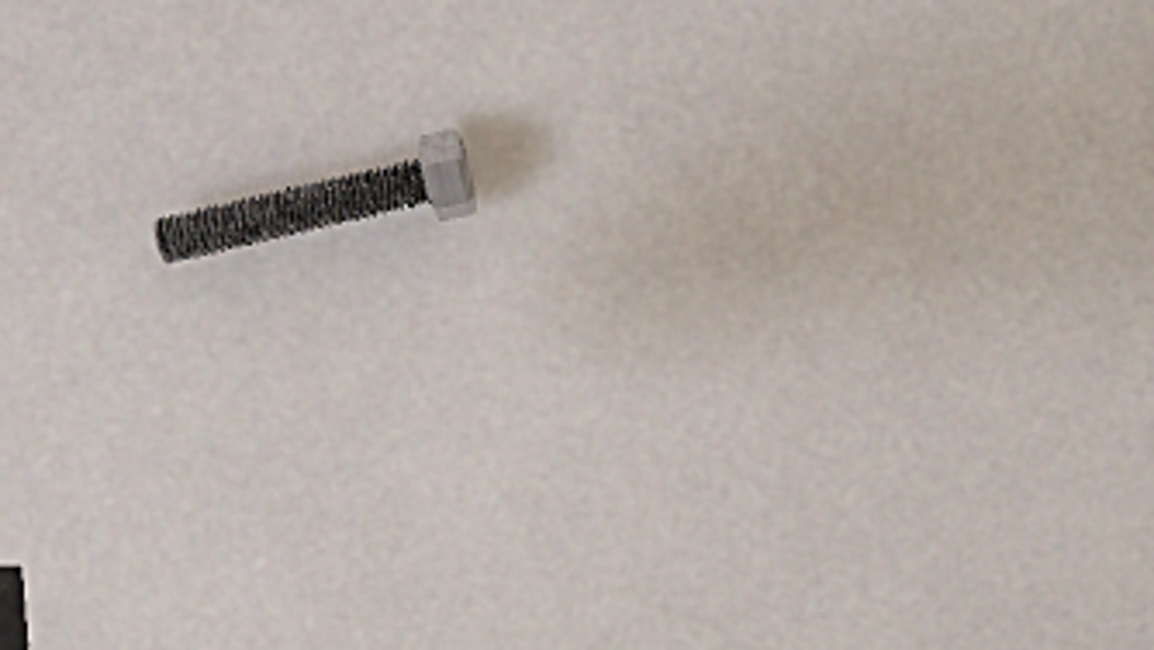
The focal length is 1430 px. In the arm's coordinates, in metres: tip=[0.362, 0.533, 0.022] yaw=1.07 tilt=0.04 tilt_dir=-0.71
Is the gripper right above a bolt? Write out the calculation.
Bolt: pixel (326, 202)
Where the gripper would land: (569, 412)
Gap right in the picture: about -0.030 m
Gap up in the picture: about 0.029 m
Picture right, in the arm's axes = (cos(yaw), sin(yaw)) = (cos(1.07), sin(1.07)) = (0.480, 0.877)
Picture up, in the arm's axes = (-sin(yaw), cos(yaw)) = (-0.877, 0.480)
Move = gap right * picture right + gap up * picture up = -0.030 * (0.480, 0.877) + 0.029 * (-0.877, 0.480) = (-0.040, -0.012) m
New position = tip + move = (0.362, 0.533) + (-0.040, -0.012) = (0.322, 0.521) m
Distance to move = sqrt((-0.040)^2 + (-0.012)^2) = 0.042 m
Lined up (within 0.02 m)? 0.042 >= 0.02, so no
